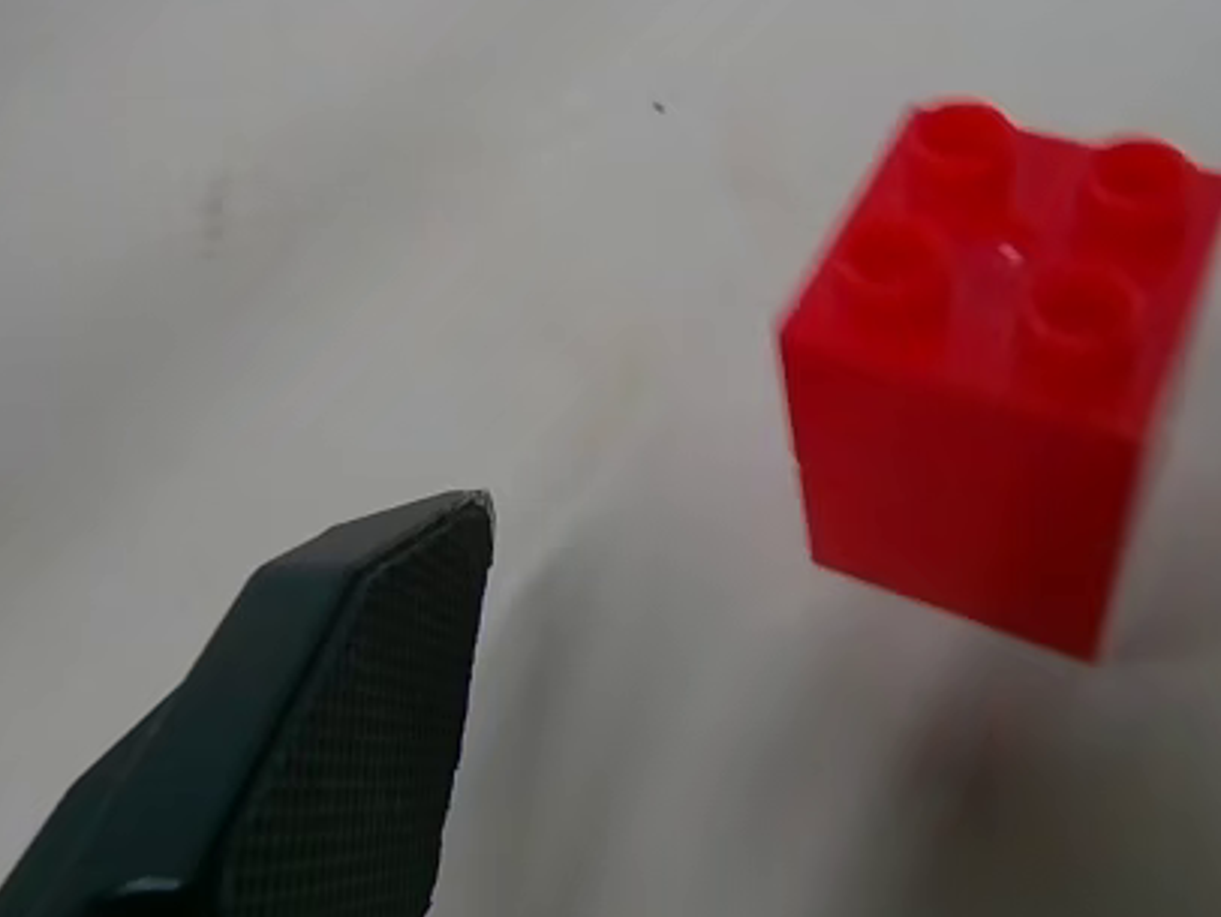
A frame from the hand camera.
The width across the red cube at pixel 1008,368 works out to 1.2 in.
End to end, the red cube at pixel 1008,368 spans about 1.7 in.
